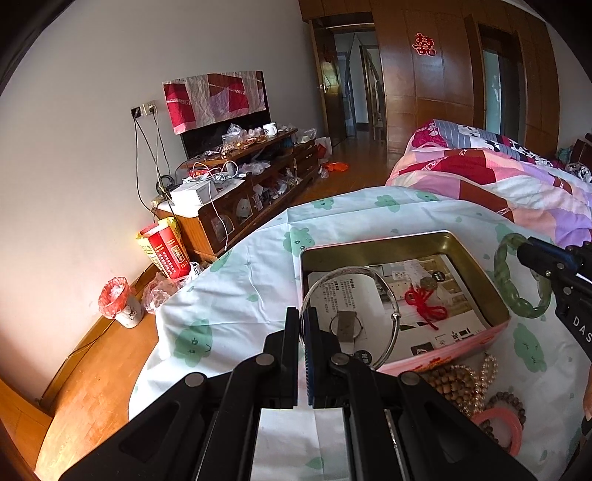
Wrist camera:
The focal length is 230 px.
Is the spot at pixel (285,90) located more distant from the camera compared to the spot at pixel (388,219)? Yes or no? Yes.
Could you work out the distance between the spot at pixel (353,176) and the spot at pixel (161,215), in inches? Digits only. 68.8
So how far away from us is the spot at pixel (431,172) in this picture, in inches? Digits only. 23.0
Checking: how far is the spot at pixel (285,90) from the spot at pixel (268,419), in inches? Digits only. 102.1
The spot at pixel (161,215) — depth, in inches? Digits only. 47.2
How far do you reckon the spot at pixel (431,172) is from the spot at pixel (388,219), in inches? Digits only. 15.8
